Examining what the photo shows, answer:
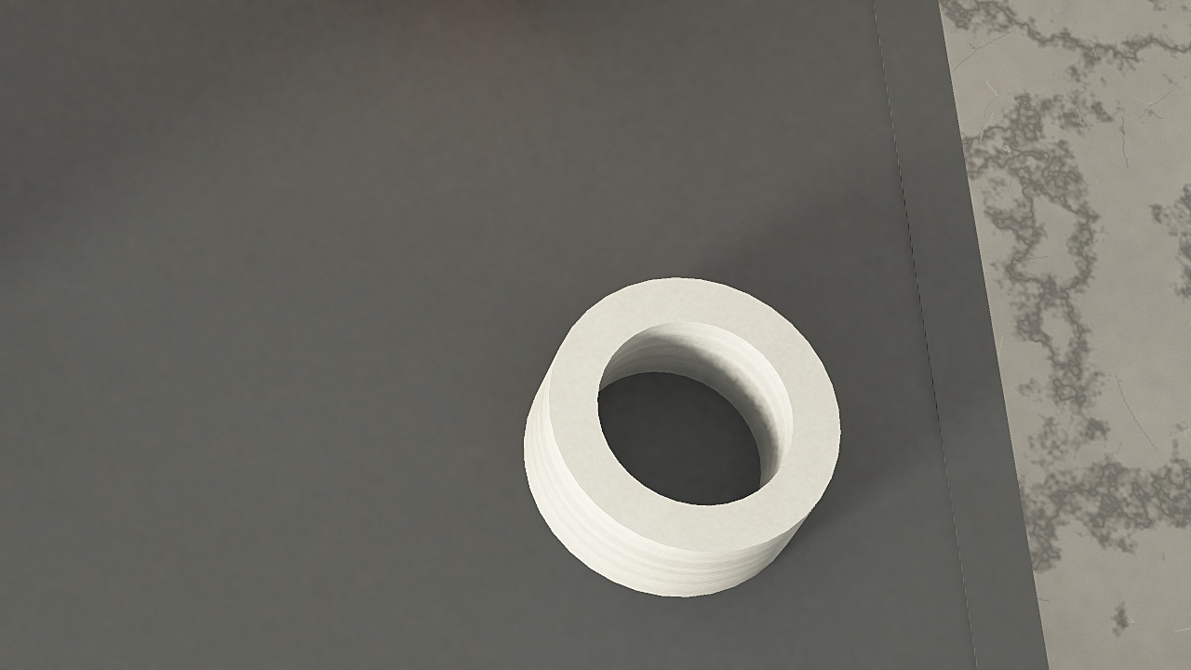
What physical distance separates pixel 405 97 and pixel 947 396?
0.105m

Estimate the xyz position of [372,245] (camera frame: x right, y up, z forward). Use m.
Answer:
(-0.037, 0.015, 0.534)

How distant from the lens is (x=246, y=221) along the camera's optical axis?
0.531m

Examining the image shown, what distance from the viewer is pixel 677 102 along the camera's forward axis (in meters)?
0.560

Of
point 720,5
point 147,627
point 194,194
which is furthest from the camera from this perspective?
point 720,5

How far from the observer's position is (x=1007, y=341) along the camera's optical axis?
104.1cm

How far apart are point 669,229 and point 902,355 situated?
0.045 metres

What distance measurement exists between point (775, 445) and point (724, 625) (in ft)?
0.100

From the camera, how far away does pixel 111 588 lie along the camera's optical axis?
0.498 meters

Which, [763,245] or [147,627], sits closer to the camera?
[147,627]

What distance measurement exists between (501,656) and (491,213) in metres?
0.079

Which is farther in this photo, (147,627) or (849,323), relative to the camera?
(849,323)

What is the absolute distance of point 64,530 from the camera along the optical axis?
500mm

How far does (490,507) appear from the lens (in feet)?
1.700

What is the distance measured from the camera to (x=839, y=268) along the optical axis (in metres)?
0.552

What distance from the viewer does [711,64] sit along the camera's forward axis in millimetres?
565

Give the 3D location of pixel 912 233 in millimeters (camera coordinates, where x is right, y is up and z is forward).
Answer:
(55, 18, 558)

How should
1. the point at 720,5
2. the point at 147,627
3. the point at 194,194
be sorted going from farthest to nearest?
the point at 720,5
the point at 194,194
the point at 147,627

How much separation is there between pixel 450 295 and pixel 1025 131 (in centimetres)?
57.4

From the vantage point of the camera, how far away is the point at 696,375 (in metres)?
0.535

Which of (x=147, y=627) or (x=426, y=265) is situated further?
(x=426, y=265)

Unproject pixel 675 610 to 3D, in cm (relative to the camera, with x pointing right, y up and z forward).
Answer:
(1.3, -4.4, 51.7)

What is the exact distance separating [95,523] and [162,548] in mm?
11
